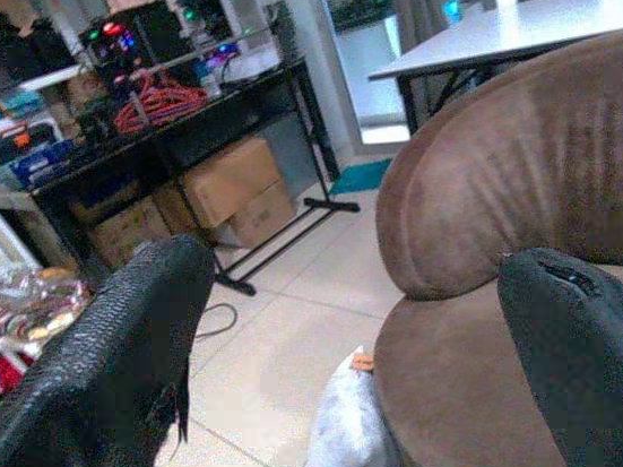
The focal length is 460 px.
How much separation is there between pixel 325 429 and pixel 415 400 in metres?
0.182

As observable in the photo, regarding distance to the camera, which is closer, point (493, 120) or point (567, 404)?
point (567, 404)

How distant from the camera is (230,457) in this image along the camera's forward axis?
47.14 inches

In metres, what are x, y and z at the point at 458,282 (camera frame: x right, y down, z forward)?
(0.277, 0.091, 0.859)

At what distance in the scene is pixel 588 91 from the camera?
764 millimetres

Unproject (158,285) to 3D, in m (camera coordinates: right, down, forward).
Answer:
(-0.025, 0.008, 0.075)

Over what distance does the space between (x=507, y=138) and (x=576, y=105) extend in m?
0.121

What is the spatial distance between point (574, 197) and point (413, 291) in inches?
13.01

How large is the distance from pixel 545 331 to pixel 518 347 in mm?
16

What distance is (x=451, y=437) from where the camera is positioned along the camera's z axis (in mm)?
617

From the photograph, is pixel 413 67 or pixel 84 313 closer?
pixel 84 313

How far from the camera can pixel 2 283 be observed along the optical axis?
1549 mm

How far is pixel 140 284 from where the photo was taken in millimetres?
73

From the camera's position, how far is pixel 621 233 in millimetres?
770

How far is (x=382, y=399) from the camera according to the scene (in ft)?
2.470

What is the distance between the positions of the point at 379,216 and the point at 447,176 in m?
0.141

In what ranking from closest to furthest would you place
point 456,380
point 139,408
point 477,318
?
point 139,408, point 456,380, point 477,318

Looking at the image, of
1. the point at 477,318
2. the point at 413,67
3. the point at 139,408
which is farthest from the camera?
the point at 413,67

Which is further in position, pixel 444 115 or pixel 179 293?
pixel 444 115

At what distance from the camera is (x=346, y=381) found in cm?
82.5

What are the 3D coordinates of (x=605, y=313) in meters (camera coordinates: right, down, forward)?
(0.045, 0.012, 0.069)

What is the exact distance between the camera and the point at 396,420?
705 mm

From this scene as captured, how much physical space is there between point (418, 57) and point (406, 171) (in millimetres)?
517
